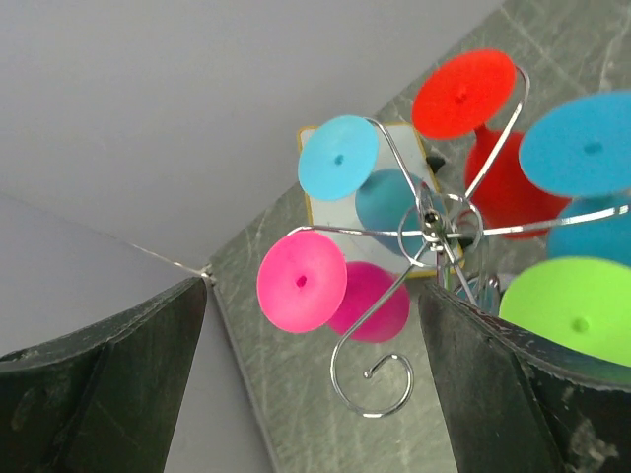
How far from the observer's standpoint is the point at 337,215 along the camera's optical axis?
57.2cm

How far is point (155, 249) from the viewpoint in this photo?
0.778m

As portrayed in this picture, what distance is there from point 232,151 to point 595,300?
61.3 cm

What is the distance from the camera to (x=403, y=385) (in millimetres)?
543

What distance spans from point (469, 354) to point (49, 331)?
20.92 inches

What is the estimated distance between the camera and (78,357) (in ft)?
0.247

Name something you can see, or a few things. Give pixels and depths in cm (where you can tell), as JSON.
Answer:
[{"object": "rack", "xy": [431, 228], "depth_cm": 24.7}, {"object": "pink glass", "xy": [302, 281]}]

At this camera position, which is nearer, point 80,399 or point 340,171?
point 80,399

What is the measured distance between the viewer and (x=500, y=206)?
1.102 ft

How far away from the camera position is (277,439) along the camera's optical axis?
2.002 ft

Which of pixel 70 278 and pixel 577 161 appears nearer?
pixel 577 161

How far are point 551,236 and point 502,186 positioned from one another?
0.059 meters

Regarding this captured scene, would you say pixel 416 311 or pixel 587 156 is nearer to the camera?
pixel 587 156

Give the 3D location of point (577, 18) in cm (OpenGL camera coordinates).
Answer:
(43.1, 36.3, -62.7)

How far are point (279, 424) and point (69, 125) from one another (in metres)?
0.553

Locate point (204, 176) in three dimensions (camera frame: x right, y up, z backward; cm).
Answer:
(-20.2, 11.4, -71.0)

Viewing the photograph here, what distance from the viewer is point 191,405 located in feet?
1.896

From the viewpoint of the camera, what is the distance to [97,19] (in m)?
0.481
